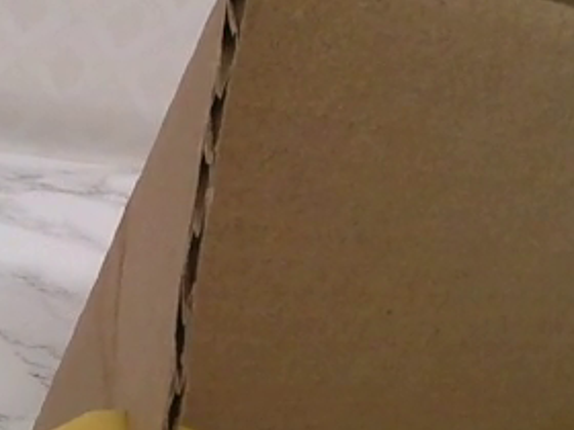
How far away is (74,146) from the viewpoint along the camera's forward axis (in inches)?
21.11

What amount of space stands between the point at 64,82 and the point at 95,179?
71mm

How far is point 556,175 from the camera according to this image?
0.467 feet

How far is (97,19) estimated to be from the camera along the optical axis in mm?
501

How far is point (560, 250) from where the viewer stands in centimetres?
16.4

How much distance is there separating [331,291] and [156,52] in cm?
41.4

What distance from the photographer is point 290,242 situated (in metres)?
0.127

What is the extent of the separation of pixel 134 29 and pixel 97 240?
15.5cm

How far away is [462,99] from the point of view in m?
0.118

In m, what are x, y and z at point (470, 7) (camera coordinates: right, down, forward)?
(0.022, -0.026, 0.105)

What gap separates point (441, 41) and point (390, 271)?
1.95 inches

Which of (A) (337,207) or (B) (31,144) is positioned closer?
(A) (337,207)

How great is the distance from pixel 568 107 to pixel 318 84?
0.045 meters

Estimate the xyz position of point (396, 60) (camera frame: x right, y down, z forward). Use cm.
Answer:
(1.4, -2.0, 10.7)

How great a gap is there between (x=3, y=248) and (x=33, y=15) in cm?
16.8

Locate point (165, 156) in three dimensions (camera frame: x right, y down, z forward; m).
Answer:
(-0.014, -0.007, 0.093)

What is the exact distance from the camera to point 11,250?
400 millimetres

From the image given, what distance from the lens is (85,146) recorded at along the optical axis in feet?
1.773

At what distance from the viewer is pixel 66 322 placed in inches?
14.26
